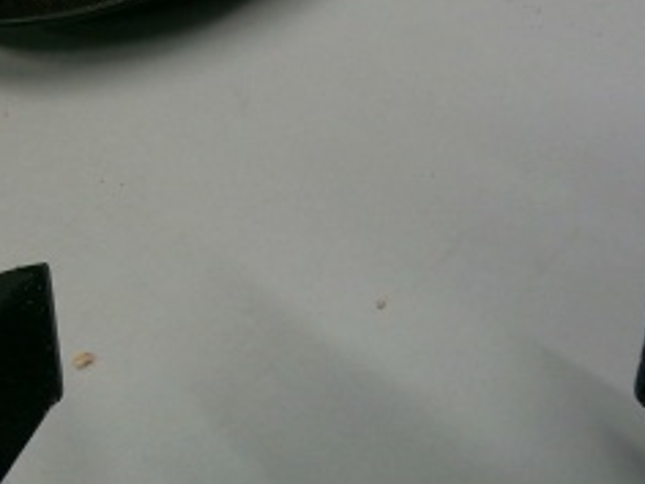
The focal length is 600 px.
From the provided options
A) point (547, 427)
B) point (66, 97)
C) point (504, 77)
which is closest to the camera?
point (547, 427)

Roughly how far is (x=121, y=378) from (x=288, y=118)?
0.08 m

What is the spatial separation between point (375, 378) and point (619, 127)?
3.47 inches

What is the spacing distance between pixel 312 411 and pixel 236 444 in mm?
17

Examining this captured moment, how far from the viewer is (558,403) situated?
115 mm

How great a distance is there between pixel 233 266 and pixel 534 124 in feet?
0.28

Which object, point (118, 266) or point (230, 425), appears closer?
point (230, 425)

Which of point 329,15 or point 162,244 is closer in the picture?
point 162,244

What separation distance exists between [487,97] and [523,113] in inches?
0.43

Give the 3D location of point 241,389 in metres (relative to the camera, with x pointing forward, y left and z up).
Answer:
(0.125, 0.017, -0.031)

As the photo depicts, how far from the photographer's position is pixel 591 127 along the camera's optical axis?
0.15 meters

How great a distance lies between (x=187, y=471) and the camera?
0.12 meters

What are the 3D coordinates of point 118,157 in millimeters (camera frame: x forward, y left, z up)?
(171, 60, 25)

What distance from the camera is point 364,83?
17.2 centimetres

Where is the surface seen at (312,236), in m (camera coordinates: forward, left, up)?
(0.145, 0.003, 0.001)

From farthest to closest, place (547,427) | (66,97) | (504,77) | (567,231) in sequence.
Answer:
(66,97) → (504,77) → (567,231) → (547,427)

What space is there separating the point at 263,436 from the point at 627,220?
0.09m

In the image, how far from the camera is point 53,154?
17.6 cm

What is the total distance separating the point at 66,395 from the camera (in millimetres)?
131

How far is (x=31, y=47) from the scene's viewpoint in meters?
0.21

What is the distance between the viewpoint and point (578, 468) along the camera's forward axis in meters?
0.11

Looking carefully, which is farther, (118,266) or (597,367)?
(118,266)

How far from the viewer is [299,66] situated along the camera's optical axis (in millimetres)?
181
